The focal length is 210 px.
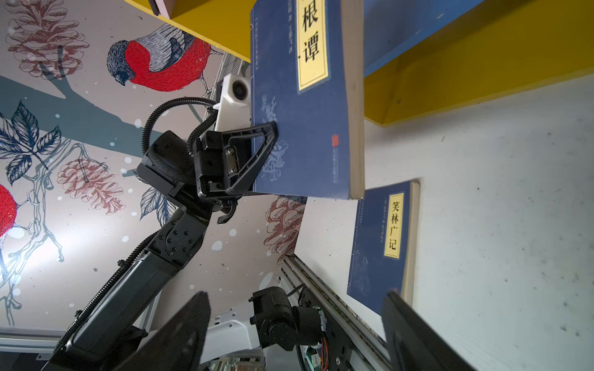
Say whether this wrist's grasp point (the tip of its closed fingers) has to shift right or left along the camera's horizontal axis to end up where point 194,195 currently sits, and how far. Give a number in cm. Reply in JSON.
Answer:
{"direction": "left", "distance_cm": 15.0}

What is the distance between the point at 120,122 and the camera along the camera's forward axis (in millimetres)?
593

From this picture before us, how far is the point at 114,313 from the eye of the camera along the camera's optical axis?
0.286 metres

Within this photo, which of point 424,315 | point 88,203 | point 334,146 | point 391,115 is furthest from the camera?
point 88,203

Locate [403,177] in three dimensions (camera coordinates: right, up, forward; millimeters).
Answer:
(180, 8, 350)

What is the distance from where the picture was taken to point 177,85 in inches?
25.17

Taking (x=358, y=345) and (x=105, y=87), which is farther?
(x=105, y=87)

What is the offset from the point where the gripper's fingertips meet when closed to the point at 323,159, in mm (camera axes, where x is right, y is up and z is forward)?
(21, 65, 54)

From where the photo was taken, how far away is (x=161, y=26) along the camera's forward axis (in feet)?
2.044

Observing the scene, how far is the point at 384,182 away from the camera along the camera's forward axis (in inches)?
15.23

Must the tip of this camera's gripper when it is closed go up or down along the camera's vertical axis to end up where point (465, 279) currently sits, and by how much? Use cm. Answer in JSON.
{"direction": "down", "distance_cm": 5.0}

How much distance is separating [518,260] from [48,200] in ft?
3.013

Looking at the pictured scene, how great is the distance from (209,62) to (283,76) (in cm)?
61.6

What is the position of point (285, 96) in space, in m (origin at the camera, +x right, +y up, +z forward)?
(-0.009, 0.069, 0.179)

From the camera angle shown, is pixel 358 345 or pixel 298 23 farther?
pixel 358 345

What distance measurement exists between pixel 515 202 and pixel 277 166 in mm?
240

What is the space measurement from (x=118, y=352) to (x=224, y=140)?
341 millimetres

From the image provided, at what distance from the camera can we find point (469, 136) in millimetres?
268

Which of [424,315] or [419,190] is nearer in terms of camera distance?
[424,315]

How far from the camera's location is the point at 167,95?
630mm

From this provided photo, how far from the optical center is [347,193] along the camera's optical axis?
0.441 feet

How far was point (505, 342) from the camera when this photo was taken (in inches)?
7.52

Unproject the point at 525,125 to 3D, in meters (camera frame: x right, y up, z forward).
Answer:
(0.241, 0.056, 0.219)

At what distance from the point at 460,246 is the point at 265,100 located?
0.880 ft

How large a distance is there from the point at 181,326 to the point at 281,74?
176 mm

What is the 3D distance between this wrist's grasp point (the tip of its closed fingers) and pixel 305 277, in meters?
0.508

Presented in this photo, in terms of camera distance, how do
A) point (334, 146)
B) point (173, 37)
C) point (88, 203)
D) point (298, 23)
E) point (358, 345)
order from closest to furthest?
point (334, 146) < point (298, 23) < point (358, 345) < point (88, 203) < point (173, 37)
